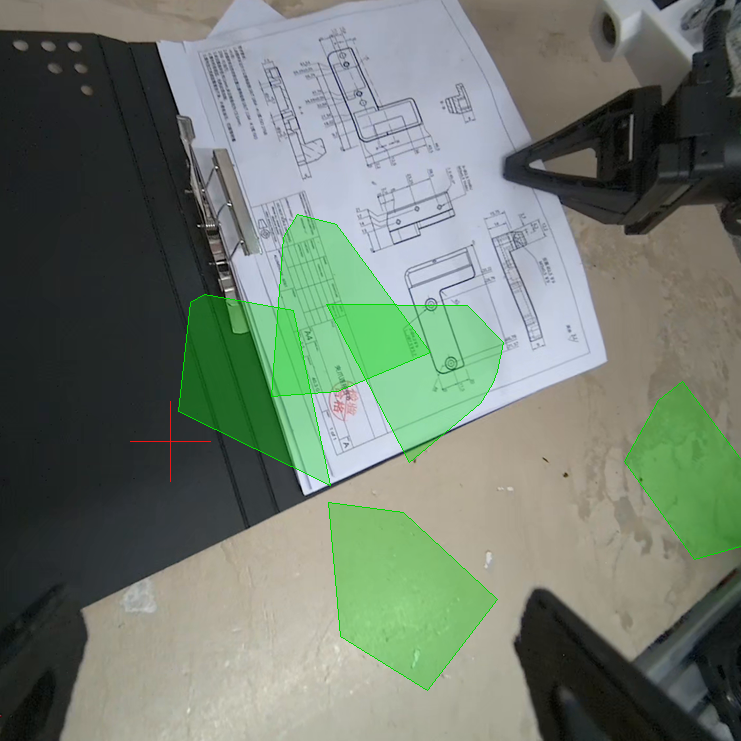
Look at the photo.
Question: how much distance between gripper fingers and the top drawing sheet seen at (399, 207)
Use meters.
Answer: Approximately 0.293 m.

